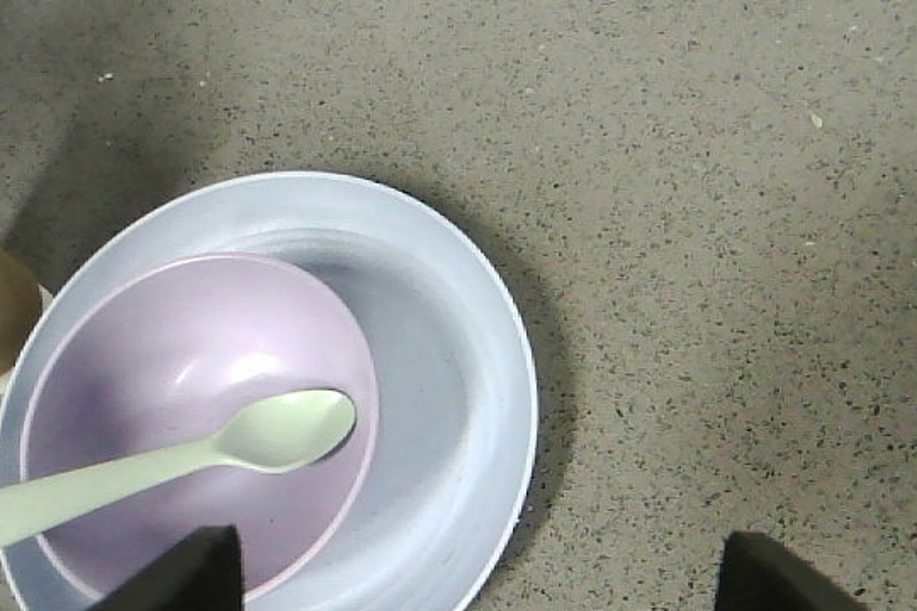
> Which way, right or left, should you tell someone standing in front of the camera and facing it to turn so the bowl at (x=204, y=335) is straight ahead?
right
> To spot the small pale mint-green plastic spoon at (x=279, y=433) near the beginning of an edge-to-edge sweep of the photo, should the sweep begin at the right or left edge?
left
